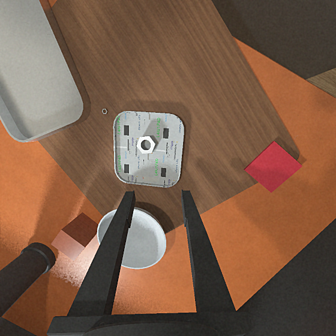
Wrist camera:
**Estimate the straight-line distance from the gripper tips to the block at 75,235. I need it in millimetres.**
288 mm

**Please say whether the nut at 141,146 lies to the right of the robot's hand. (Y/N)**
N

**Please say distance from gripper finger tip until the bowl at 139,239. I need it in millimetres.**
283 mm

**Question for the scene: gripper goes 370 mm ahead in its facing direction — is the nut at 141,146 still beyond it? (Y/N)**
N

